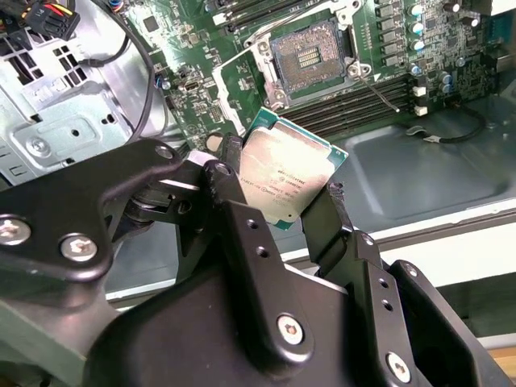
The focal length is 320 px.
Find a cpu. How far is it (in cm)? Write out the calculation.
Pixel: (289, 168)
Opposite edges: (241, 150), (318, 193)
Size in the image = sqrt((318 - 241)^2 + (193 - 150)^2) = 88 px
True size ≈ 4.2 cm
Distance = focal length * true size / size in the image = 320 * 4.2 / 88 = 15.3 cm
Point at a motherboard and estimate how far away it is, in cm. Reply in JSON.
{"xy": [202, 81], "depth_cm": 30.1}
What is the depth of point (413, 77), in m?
0.28
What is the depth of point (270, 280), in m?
0.07
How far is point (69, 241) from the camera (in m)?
0.06
